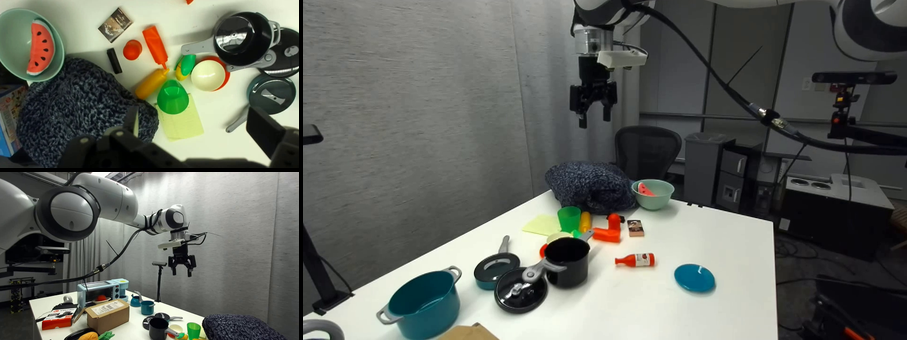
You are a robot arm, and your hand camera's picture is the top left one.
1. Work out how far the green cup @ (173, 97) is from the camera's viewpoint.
Roughly 53.6 cm.
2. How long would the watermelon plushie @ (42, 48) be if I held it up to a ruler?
Looks like 11.3 cm.
